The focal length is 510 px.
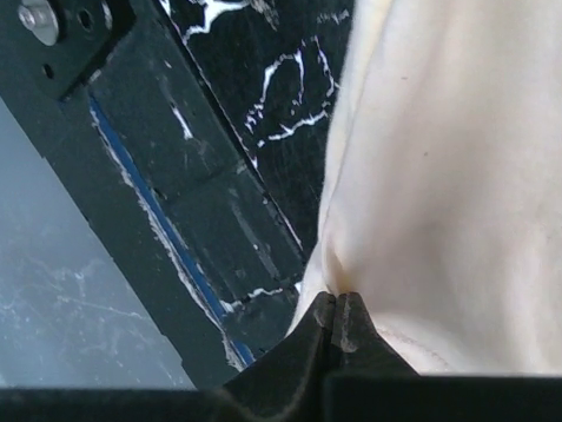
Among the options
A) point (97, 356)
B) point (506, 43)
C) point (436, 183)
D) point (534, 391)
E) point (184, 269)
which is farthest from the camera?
point (97, 356)

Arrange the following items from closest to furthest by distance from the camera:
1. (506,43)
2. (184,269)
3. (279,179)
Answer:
(506,43)
(279,179)
(184,269)

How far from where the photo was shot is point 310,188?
17.3cm

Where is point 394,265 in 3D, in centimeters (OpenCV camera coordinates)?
(3.5, 1.7, 15.5)

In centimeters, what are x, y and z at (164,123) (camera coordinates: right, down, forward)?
(-4.4, -3.4, 21.0)

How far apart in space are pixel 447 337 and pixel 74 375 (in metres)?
0.326

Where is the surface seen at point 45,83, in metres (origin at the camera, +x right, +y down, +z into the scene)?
(-0.099, -0.054, 0.240)

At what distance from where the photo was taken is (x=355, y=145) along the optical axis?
0.483 feet

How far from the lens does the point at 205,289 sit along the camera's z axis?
238mm

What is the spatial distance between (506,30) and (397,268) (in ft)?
0.244

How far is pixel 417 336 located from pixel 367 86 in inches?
3.15

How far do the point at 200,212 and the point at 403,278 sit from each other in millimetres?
97

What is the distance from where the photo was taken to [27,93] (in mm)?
259

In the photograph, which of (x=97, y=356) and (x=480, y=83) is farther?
(x=97, y=356)

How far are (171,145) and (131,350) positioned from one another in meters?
0.156

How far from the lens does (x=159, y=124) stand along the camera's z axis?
212 millimetres

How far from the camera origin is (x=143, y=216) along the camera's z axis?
242 millimetres

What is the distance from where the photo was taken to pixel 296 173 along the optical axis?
6.86 inches

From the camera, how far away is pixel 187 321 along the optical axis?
0.844 feet

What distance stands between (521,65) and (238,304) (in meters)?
0.156

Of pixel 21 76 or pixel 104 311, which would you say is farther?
pixel 104 311

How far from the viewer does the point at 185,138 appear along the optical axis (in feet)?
0.676

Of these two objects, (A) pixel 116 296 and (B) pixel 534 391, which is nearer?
(B) pixel 534 391
